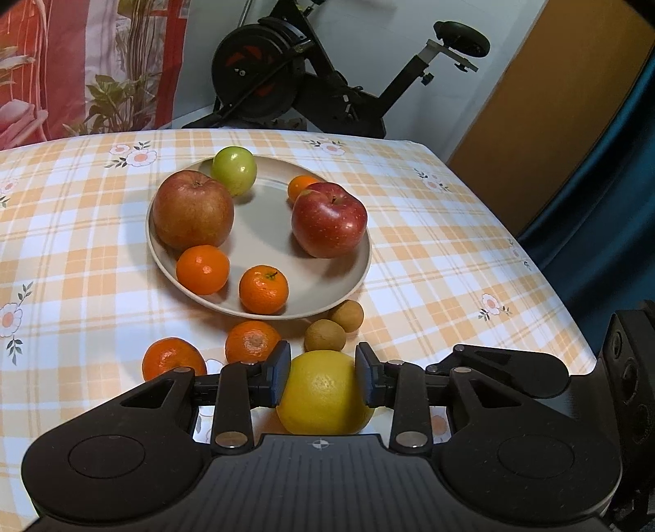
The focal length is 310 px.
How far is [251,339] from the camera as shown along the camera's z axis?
18.0 cm

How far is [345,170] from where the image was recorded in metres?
0.40

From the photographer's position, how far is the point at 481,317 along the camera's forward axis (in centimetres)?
30.4

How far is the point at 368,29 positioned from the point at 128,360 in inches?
57.93

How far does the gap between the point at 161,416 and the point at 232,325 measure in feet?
0.50

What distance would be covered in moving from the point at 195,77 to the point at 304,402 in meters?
1.54

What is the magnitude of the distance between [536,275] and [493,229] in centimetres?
10.6

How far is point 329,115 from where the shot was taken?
3.669 feet

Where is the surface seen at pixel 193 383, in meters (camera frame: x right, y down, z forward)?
(-0.042, 0.035, 0.091)

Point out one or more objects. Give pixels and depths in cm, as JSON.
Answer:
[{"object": "bench", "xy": [430, 254], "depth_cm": 34.1}, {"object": "large lemon", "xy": [326, 393], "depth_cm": 13.4}]

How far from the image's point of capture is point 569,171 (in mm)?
600

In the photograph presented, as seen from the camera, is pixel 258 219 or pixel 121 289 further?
pixel 258 219

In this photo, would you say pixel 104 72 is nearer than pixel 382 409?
No

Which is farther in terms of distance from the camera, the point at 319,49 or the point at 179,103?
the point at 179,103

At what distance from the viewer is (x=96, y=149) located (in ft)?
0.91

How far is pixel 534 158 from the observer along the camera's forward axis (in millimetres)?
641

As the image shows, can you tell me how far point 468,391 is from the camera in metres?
0.08

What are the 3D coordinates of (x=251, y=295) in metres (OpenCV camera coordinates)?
(-0.047, 0.013, 0.203)
